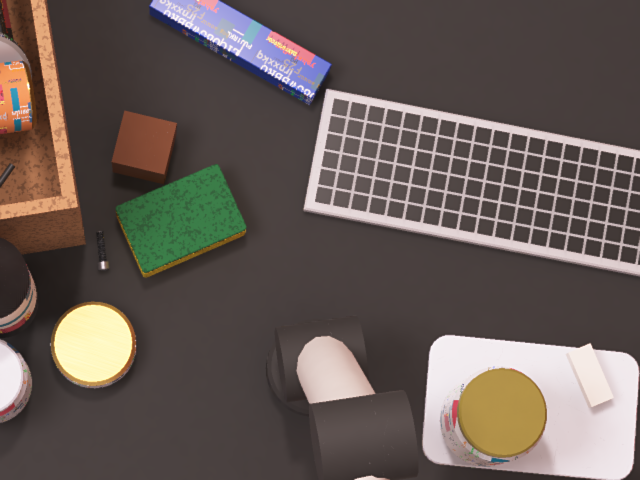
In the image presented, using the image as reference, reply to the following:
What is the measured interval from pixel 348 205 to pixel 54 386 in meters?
0.35

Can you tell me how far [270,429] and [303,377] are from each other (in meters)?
0.20

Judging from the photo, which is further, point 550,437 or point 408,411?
point 550,437

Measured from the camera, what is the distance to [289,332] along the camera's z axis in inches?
77.40

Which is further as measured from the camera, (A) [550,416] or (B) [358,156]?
(B) [358,156]

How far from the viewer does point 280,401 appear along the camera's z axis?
2.07 meters

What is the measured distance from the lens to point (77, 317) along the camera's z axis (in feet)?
6.74

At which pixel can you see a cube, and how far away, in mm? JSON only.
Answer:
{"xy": [144, 147], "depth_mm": 2066}

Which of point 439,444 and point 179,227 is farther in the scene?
point 179,227

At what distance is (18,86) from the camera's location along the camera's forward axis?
1.90m

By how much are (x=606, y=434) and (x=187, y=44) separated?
2.013 feet

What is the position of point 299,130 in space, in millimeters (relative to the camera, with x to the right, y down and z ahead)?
(-21, -114, 2137)

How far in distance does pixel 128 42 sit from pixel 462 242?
40.6 centimetres

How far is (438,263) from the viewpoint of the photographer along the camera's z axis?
2.13 meters

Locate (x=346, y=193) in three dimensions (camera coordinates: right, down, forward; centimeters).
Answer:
(2.7, -4.8, 211.3)

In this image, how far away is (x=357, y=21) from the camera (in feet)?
7.09

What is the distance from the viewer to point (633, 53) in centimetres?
217.8

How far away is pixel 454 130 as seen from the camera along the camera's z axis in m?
2.13

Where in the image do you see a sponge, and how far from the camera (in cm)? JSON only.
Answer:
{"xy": [180, 220], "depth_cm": 207.3}
